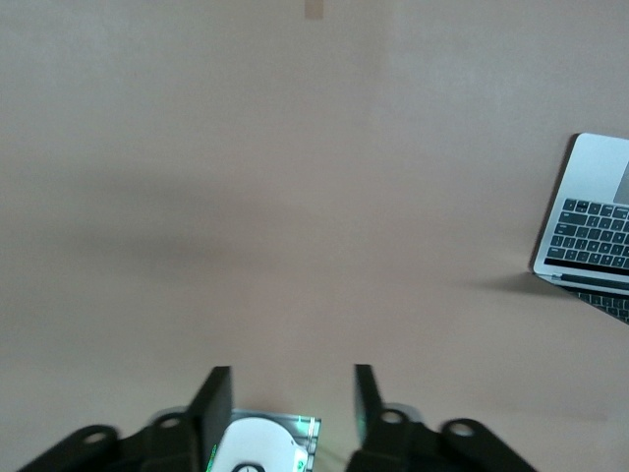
> I need to know: is the point at 525,16 nearer the camera than the point at 240,400 is? (Y/N)
Y
> am i right that the point at 522,430 is further from camera than the point at 43,84
(Y/N)
Y
> Depth of the point at 517,436 from the viewer, in meters?
0.680
> Depth estimate for the point at 379,137, please. (in meters)
0.526
> What is the true 3D distance from the point at 43,84 to the point at 522,430, in meters?
0.932
> The point at 525,16 and the point at 159,326: distance, in meters?
0.687
